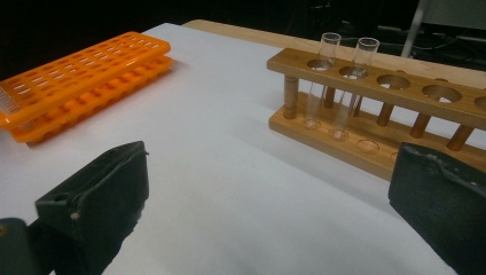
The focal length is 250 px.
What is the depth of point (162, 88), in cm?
38.6
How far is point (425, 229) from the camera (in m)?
0.07
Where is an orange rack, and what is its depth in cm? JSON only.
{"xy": [54, 94], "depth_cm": 31.9}
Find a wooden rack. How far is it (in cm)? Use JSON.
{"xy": [446, 100], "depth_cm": 17.5}
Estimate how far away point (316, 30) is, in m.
1.73
